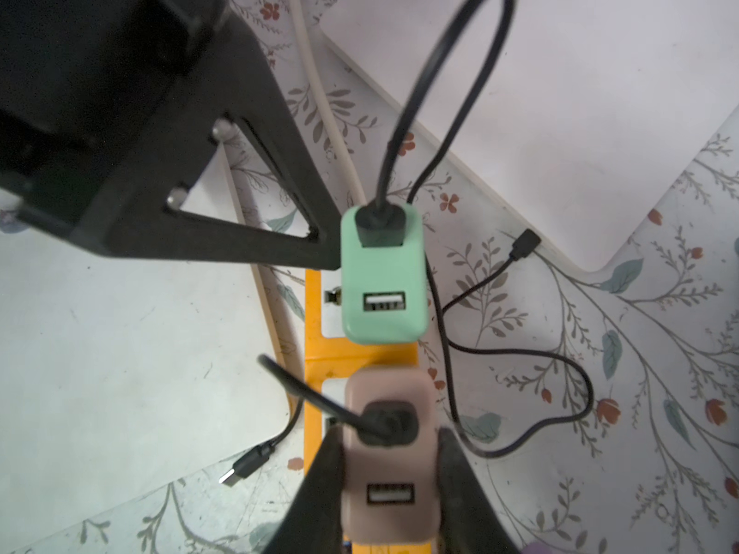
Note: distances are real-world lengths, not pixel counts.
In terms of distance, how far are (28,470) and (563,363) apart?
0.844 ft

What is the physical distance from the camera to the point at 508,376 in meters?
0.155

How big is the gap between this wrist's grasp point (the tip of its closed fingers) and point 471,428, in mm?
74

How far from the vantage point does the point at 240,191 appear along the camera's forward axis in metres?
0.187

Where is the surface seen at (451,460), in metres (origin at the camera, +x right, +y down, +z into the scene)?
(0.021, 0.043, 0.078)

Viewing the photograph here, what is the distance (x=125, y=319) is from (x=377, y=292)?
5.62 inches

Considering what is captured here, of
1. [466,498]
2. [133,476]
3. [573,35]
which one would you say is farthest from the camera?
[573,35]

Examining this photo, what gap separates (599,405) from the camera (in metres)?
0.149

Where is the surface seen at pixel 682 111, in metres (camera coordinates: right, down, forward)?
(0.177, -0.087, 0.161)

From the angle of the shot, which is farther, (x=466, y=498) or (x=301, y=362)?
(x=301, y=362)

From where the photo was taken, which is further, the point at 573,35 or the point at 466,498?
the point at 573,35

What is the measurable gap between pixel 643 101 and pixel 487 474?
20.8cm

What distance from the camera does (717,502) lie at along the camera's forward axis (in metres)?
0.136

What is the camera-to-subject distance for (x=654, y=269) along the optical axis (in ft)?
0.522

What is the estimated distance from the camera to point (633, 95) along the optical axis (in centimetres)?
16.5

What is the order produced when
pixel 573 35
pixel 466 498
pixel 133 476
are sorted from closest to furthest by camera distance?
pixel 466 498
pixel 133 476
pixel 573 35

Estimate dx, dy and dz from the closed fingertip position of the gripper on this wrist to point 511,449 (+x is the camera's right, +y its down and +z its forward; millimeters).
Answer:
(63, 30, 53)

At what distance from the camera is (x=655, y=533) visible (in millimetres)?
137

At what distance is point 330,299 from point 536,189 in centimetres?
12.1

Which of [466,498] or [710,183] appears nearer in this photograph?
[466,498]

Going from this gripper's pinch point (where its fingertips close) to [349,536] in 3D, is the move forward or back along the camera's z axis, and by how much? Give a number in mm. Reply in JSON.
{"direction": "back", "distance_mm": 17}

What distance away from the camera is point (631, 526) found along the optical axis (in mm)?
138

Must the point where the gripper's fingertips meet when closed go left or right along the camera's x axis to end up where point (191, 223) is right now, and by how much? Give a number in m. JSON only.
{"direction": "left", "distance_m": 0.053}

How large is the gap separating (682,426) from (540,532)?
8.6 centimetres

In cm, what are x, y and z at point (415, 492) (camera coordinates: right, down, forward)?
(1.2, 5.1, 7.9)

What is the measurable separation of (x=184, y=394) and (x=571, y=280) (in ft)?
0.666

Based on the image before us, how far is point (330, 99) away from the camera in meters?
0.195
